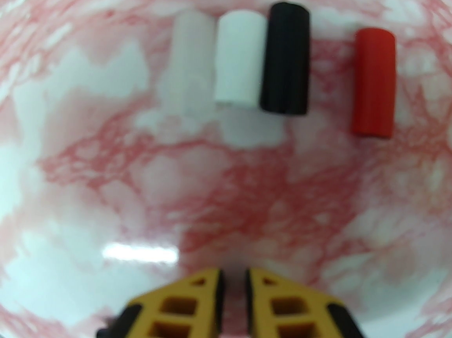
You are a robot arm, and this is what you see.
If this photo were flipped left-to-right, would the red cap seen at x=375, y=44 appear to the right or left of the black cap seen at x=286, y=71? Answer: left
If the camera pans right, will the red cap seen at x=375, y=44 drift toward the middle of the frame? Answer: yes
